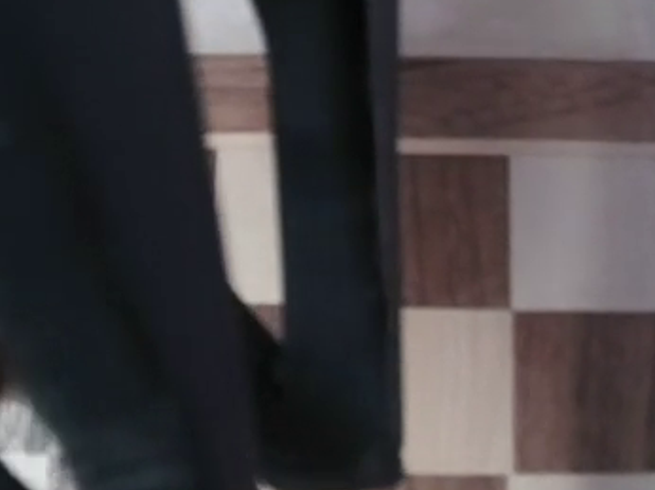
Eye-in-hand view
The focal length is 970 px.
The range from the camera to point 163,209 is 5.1 cm.
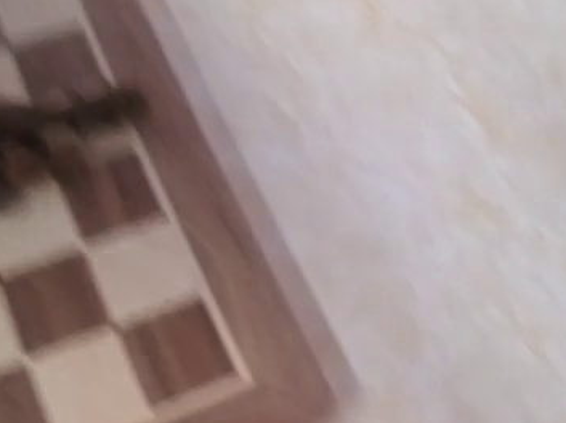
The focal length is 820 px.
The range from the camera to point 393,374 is 28.9 cm.
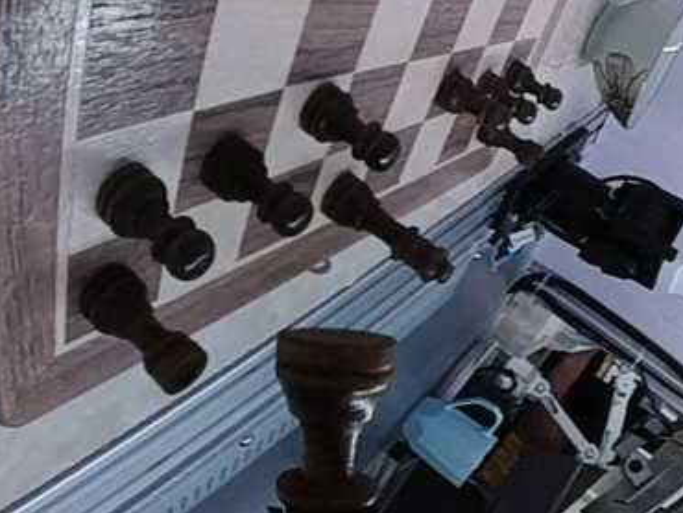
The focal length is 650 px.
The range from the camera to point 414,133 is 24.6 cm.
